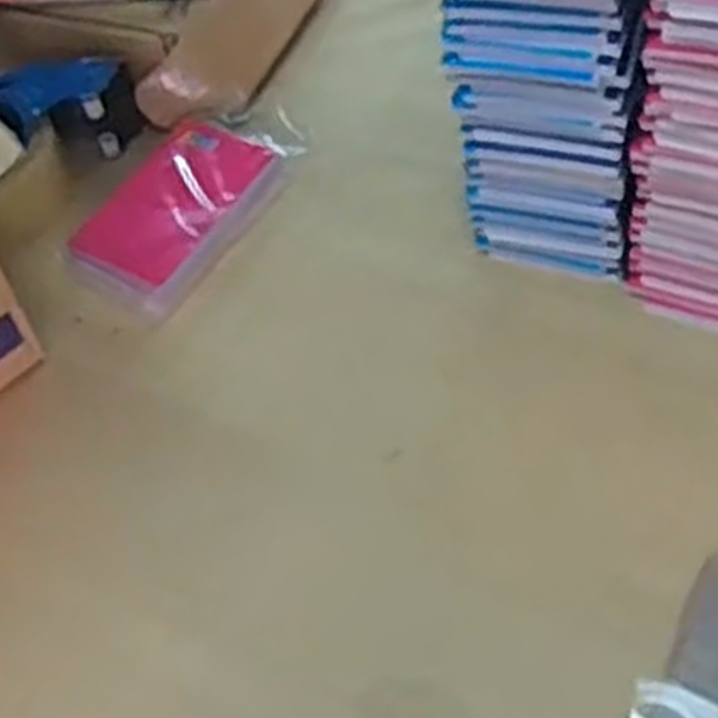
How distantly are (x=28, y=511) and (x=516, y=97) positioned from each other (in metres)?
0.370

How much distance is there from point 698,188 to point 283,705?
1.146ft

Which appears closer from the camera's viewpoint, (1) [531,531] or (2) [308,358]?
(1) [531,531]

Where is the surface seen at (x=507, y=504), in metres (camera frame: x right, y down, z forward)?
(0.081, 0.079, 0.677)

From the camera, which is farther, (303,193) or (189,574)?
(303,193)

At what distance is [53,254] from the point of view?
2.676 feet

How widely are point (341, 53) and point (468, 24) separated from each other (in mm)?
274

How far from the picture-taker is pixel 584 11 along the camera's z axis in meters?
0.613

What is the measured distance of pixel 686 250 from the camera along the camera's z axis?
716 mm

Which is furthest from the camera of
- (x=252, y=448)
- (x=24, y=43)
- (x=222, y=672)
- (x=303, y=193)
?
(x=24, y=43)

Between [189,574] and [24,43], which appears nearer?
[189,574]

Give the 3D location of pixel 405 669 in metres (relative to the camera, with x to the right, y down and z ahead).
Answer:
(0.023, 0.154, 0.624)

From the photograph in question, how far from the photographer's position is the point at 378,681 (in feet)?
2.045

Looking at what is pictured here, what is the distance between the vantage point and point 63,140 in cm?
87.8

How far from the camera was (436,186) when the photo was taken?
32.18 inches

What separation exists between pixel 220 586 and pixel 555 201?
0.293 metres

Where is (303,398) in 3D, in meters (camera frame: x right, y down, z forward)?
(-0.033, 0.024, 0.738)

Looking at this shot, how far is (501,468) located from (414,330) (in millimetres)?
112

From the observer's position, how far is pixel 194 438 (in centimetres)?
74.0

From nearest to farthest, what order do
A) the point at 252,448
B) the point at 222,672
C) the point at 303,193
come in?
the point at 222,672, the point at 252,448, the point at 303,193

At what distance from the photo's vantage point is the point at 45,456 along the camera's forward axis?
74.6 cm

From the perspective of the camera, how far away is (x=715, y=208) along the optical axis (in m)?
0.680

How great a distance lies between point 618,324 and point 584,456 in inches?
3.76
